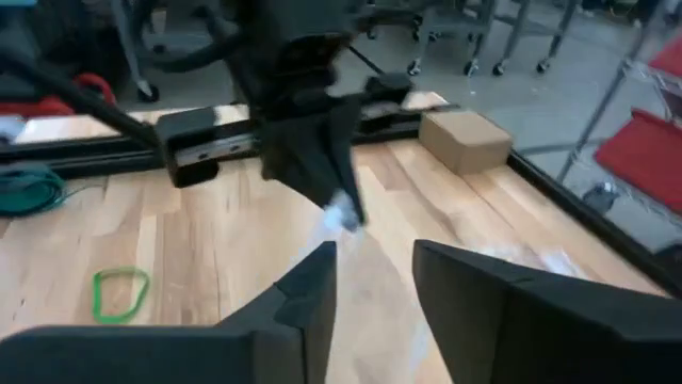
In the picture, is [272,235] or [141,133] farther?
[141,133]

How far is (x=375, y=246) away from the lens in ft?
1.304

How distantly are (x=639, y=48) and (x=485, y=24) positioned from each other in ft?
7.261

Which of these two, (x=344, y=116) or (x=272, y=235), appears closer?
(x=344, y=116)

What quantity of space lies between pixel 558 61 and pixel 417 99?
3768mm

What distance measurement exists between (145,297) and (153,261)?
0.043 metres

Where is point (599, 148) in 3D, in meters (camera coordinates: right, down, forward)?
(0.933, -0.165, 1.247)

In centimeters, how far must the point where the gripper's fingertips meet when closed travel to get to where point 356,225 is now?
10.9

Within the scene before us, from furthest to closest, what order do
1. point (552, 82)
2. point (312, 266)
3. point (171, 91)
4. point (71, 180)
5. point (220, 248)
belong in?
point (552, 82) → point (171, 91) → point (71, 180) → point (220, 248) → point (312, 266)

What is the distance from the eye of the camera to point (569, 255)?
0.411m

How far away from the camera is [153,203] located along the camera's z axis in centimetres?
42.3

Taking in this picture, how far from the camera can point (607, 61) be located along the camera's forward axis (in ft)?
12.064

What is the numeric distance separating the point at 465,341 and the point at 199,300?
1.020ft

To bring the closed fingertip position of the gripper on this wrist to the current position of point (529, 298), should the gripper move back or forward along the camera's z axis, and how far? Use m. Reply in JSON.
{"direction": "back", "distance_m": 0.052}

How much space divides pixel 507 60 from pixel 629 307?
12.166 feet

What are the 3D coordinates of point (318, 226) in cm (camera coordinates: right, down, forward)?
(-3.0, 3.9, 41.5)

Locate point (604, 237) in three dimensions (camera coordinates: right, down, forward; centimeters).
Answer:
(33.1, 5.5, 43.3)

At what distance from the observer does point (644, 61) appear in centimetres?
106.4

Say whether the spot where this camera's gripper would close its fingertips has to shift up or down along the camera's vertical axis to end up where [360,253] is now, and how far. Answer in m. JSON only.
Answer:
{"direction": "down", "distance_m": 0.048}

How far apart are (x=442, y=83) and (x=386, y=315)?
2.860 m

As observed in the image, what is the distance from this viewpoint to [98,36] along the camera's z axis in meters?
2.321

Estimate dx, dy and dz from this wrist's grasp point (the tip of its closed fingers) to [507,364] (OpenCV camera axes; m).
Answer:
(0.014, 0.007, -0.057)

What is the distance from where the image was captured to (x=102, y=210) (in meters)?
0.405

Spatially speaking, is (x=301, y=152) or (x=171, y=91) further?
(x=171, y=91)

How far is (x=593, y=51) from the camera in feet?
12.911

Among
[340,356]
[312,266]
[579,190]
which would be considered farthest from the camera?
[579,190]

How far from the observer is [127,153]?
1.538ft
